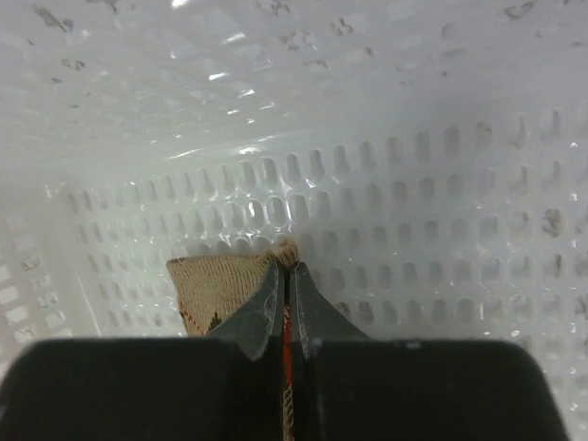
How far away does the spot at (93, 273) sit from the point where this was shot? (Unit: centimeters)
Approximately 19.6 centimeters.
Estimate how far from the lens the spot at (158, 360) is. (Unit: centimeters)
Approximately 3.4 centimeters.
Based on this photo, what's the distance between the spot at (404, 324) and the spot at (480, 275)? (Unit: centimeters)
Approximately 3.7 centimeters.
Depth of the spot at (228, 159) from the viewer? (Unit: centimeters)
Approximately 15.6 centimeters.
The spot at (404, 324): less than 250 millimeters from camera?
Yep.
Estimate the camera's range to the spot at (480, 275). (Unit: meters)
Approximately 0.141 meters.
